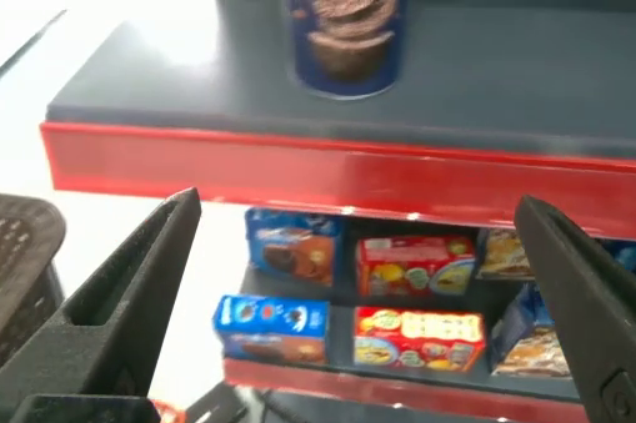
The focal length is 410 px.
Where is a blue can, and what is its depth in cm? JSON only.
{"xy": [345, 30], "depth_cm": 20.2}
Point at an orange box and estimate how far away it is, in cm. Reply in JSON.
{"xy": [434, 341], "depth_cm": 48.0}
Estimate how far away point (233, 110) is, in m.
0.226
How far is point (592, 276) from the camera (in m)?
0.091
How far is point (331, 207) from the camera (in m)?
0.232
